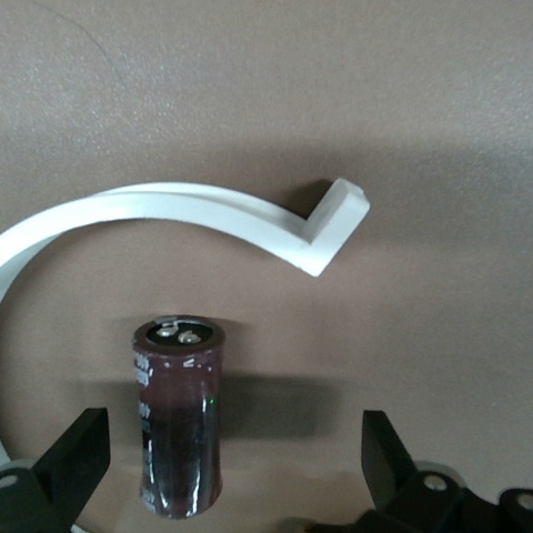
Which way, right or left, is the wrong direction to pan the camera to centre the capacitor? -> right
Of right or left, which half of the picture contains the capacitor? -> left
